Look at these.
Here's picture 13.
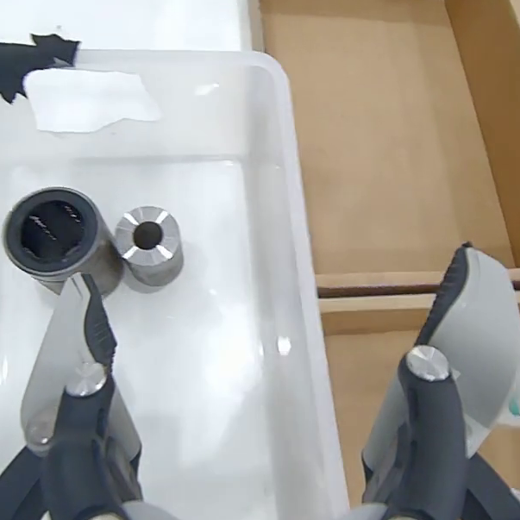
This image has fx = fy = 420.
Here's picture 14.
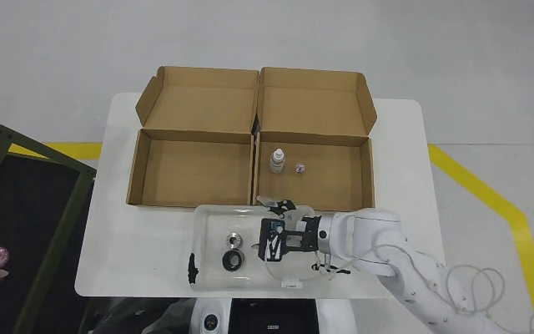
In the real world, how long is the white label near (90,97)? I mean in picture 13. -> It comes to about 0.073 meters.
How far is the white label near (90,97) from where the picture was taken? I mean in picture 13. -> It's about 0.247 meters away.
